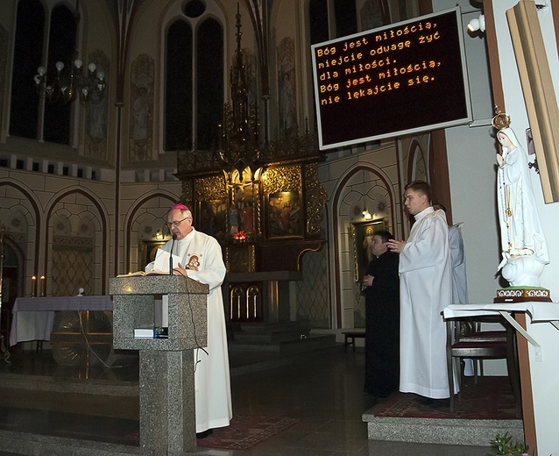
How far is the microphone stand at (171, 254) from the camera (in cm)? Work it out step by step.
Edge pixels: (173, 234), (171, 275)
True size ≈ 29.6 cm
Size in pixels = √((173 − 171)² + (275 − 234)²) = 41 px
Focal length ≈ 540 px
Distance from the camera = focal length × true size ÷ size in pixels = 540 × 29.6 ÷ 41 = 389.9 cm
